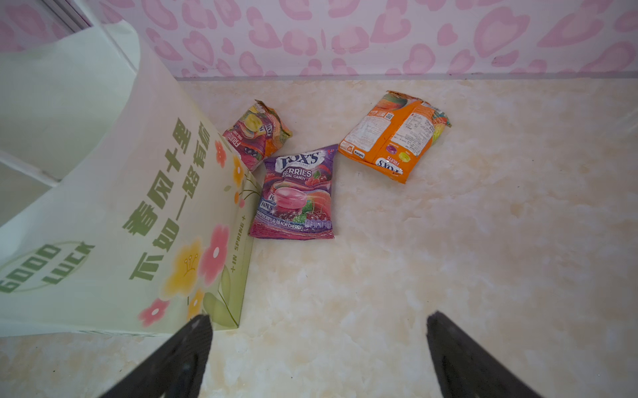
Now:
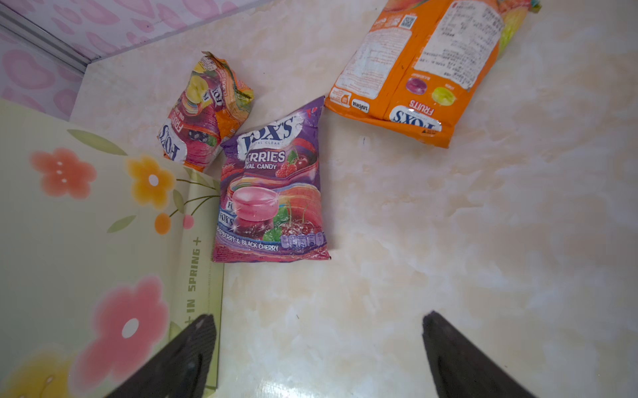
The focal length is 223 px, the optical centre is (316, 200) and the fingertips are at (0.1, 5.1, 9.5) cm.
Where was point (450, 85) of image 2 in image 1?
[407, 152]
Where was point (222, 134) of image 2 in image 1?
[265, 154]
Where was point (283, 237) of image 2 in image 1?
[307, 220]
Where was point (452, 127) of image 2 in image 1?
[408, 173]
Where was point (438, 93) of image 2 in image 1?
[402, 155]
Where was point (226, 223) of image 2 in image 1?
[267, 208]
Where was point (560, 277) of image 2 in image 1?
[455, 256]
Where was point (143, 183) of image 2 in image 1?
[236, 169]
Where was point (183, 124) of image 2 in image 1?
[241, 142]
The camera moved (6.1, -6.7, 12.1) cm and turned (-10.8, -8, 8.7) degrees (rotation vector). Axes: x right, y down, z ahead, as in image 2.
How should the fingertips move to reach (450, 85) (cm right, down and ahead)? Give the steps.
Same point in image 1: (407, 152)
Lens distortion: small
Without the rotation = (407, 152) rotated by (10.8, 8, -8.7) degrees = (441, 82)
Parallax in x = 441 - 450 = -9 px, too small to triangulate
Estimated depth ≈ 17.8 cm
Right of the camera ≈ 10.7 cm
Down from the camera ≈ -8.5 cm
From the fingertips = (right, down, depth) - fingertips = (10.7, -8.5, 17.8) - (0.1, 5.1, 9.5) = (10.6, -13.6, 8.3) cm
Would the fingertips close on that exact spot? no
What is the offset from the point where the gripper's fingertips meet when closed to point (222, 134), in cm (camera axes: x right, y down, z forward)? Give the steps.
Same point in image 1: (265, 154)
Lens distortion: small
Without the rotation = (265, 154) rotated by (10.8, 8, -8.7) degrees = (285, 116)
Parallax in x = 285 - 222 = 63 px
Pixels from centre = 285 - 316 = -31 px
Depth = (focal length · move right - pixels from centre · move ahead) / parallax = (223 · 6.1 - (-31) · 12.1) / 63 = (1360.3 - (-375.1)) / 63 = 1735.4 / 63 = 27.5 cm
Right of the camera ≈ -11.6 cm
Down from the camera ≈ -7.6 cm
From the fingertips = (right, down, depth) - fingertips = (-11.6, -7.6, 27.5) - (0.1, 5.1, 9.5) = (-11.7, -12.7, 18.0) cm
Would the fingertips close on that exact spot? no
